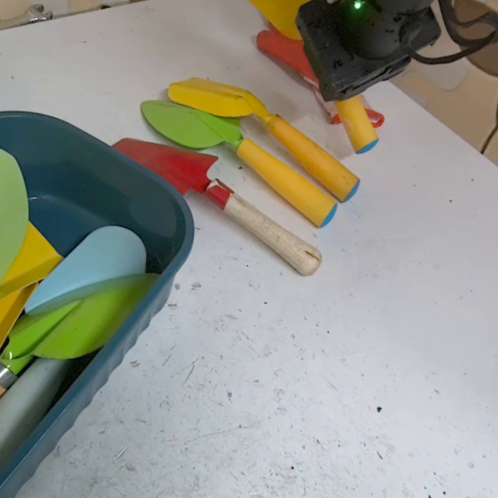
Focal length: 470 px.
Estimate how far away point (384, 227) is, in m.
0.461
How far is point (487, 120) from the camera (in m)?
0.633
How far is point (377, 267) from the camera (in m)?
0.430
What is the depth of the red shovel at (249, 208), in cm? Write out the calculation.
True span ≈ 17.7 cm
Opposite edges: (148, 141), (321, 257)
Span in the image = √((321 − 148)² + (257 − 141)²) = 208 px
Distance = focal length × true span / span in the image = 470 × 17.7 / 208 = 40.0 cm
